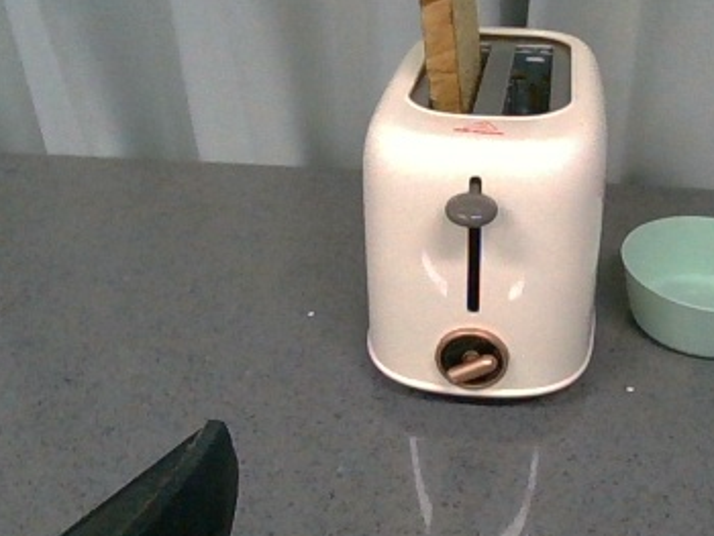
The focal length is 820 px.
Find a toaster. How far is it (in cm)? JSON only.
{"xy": [484, 200], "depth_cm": 37.3}
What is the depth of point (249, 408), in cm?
46.3
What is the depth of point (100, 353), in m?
0.504
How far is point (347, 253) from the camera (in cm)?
61.9
